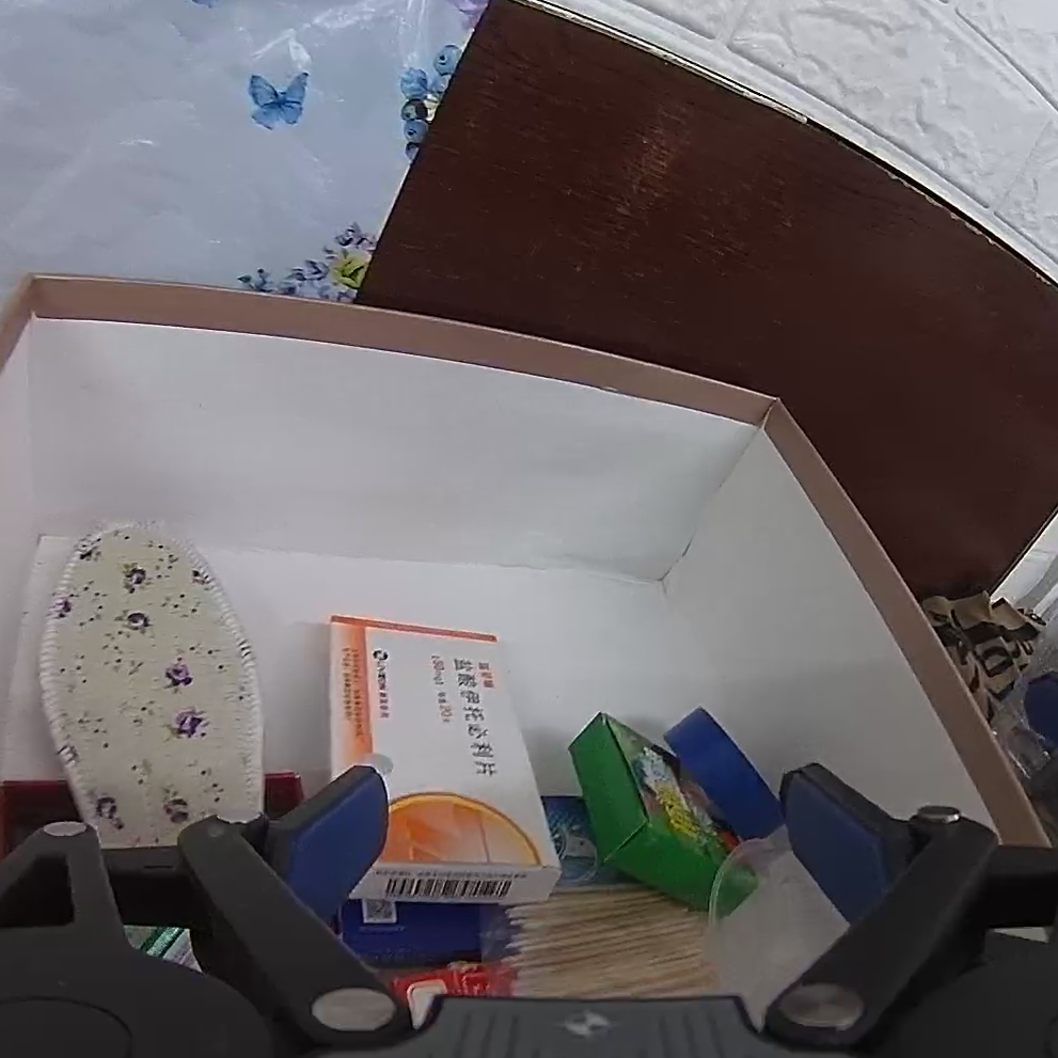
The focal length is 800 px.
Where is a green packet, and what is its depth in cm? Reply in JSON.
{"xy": [652, 828], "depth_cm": 23.9}
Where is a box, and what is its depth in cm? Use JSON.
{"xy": [422, 708], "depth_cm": 25.6}
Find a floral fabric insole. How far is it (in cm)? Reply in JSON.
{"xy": [148, 683], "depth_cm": 22.3}
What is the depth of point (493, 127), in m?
0.220
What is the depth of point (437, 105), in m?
0.207
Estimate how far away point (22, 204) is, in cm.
17.6
